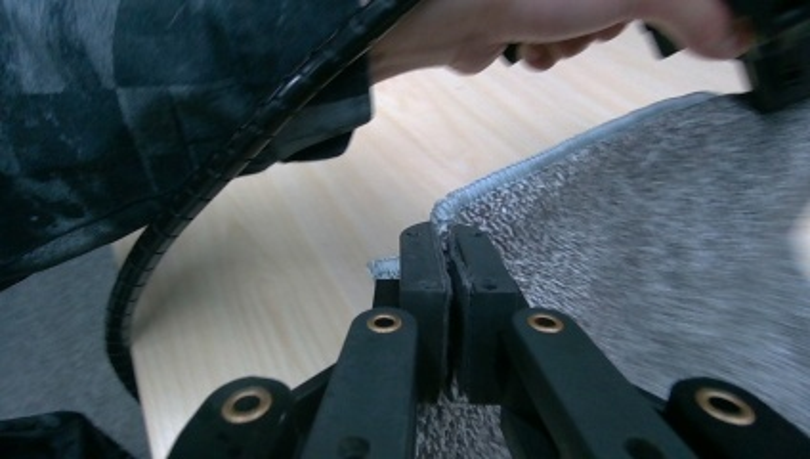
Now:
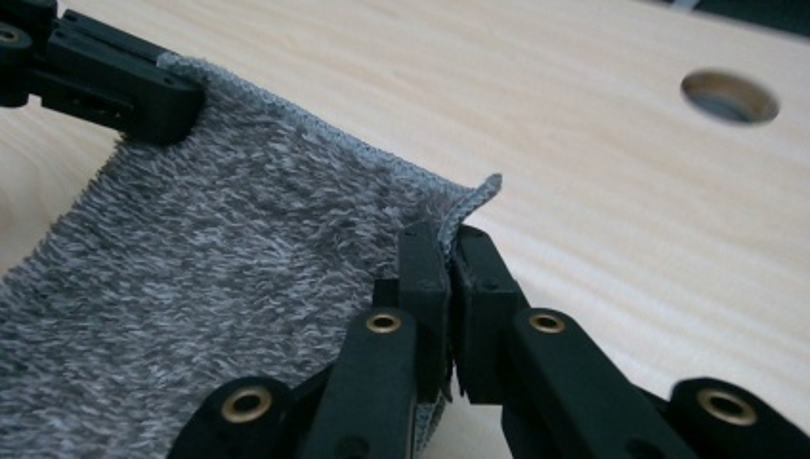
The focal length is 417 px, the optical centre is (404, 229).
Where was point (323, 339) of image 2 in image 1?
out of view
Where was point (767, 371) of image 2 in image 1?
out of view
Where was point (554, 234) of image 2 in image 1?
out of view
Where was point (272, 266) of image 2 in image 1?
out of view
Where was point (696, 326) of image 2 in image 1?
out of view
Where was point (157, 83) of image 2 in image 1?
moved
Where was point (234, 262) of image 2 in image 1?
out of view
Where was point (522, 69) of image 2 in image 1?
out of view
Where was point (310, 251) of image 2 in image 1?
out of view
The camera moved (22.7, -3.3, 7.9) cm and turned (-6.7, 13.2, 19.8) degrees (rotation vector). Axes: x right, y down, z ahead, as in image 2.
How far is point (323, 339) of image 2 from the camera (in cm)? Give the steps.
Match in image 1: out of view, so can't triangulate
Depth by eye ≈ 10.6 cm
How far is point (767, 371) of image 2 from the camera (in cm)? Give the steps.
Match in image 1: out of view, so can't triangulate
Depth by eye ≈ 14.6 cm
